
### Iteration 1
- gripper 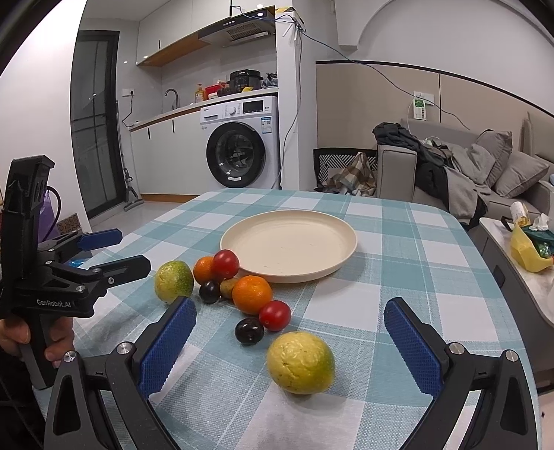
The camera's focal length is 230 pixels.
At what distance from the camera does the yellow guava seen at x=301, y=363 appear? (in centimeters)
13 cm

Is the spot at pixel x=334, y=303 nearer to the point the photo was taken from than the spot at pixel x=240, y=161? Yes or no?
yes

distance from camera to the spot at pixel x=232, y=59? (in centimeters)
212 cm

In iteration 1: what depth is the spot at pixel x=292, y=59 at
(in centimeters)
133 cm

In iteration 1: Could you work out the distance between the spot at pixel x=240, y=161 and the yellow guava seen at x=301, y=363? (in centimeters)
194 cm


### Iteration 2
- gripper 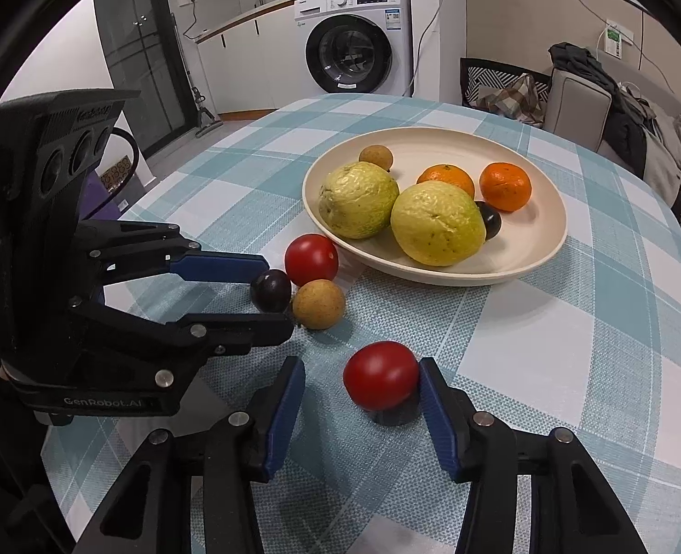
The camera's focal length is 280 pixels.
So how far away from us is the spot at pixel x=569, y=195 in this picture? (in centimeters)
21 cm

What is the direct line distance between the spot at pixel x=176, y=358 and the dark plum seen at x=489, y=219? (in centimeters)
18 cm

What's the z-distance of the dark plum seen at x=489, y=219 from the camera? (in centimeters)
16 cm

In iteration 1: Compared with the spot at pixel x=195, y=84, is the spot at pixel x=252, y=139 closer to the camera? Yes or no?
yes

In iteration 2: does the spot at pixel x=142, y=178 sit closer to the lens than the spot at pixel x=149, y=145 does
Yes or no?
yes

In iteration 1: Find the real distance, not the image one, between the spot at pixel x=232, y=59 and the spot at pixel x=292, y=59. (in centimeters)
125 cm

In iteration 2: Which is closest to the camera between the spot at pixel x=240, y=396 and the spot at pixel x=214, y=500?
the spot at pixel x=214, y=500

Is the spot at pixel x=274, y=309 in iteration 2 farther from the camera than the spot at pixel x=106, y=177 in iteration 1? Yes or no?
no

